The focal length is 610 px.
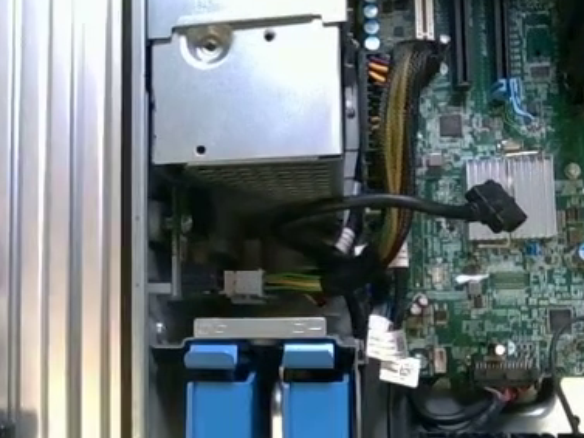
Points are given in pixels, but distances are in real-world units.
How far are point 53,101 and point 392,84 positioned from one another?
9.40 inches

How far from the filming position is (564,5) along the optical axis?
1.067 ft

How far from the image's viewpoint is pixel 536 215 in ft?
1.060

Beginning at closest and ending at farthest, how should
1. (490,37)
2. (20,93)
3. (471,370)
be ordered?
(471,370)
(490,37)
(20,93)

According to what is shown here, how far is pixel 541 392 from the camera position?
334mm

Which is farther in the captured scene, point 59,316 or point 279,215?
point 59,316

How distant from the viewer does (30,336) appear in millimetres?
372

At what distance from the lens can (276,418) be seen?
203 mm

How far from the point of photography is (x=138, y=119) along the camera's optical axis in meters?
0.202

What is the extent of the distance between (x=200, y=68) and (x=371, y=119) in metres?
0.138

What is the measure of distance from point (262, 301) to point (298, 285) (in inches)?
0.68

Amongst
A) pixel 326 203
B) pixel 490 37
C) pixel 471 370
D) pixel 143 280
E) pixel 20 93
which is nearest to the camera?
pixel 143 280

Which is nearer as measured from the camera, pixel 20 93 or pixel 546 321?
pixel 546 321

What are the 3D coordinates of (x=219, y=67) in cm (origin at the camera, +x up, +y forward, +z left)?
(5.0, 20.6, 2.4)

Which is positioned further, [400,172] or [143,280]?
[400,172]

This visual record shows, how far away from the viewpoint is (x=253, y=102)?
0.203 metres

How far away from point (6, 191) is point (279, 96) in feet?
0.857

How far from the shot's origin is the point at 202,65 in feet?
0.679

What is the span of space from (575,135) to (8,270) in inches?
13.58

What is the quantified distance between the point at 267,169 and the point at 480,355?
182mm

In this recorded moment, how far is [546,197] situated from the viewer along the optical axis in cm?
32.4

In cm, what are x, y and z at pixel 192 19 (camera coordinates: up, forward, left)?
(6.6, 20.7, 3.3)

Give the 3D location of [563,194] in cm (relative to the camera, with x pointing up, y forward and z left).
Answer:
(1.2, 33.5, -14.4)
